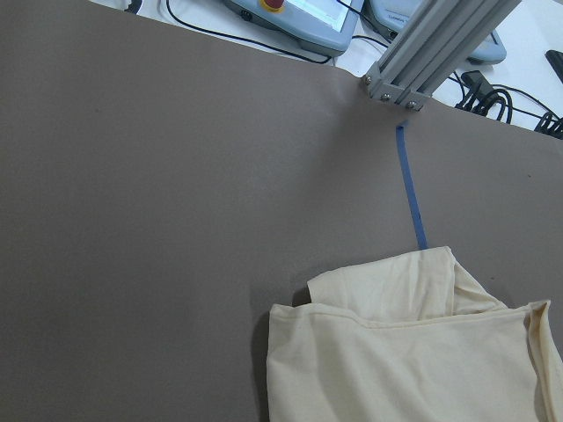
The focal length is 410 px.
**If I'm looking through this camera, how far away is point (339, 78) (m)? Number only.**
0.428

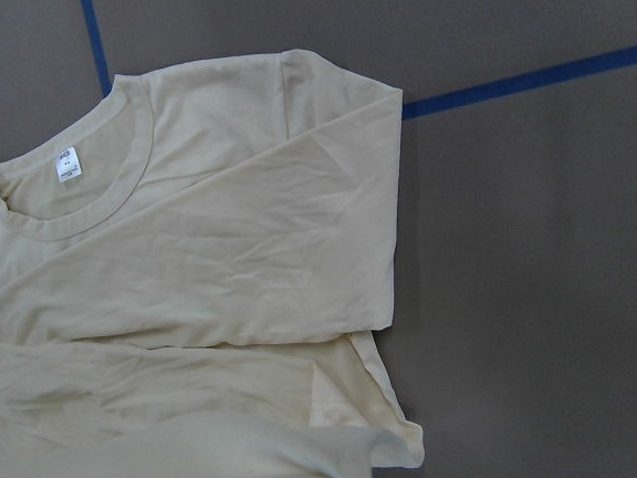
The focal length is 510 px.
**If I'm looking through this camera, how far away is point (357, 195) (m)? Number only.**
0.342

